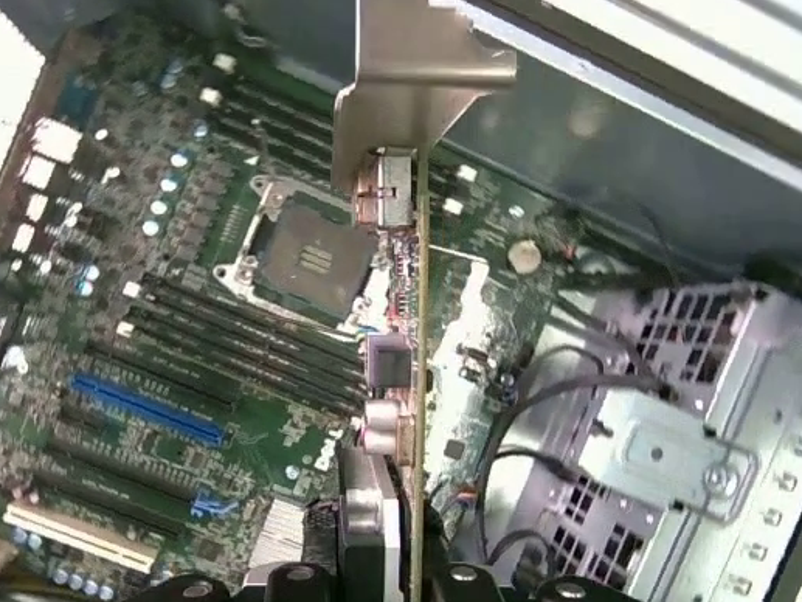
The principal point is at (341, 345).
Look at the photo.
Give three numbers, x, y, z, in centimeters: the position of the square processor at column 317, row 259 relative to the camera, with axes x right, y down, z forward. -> (-1.4, -5.0, 35.4)
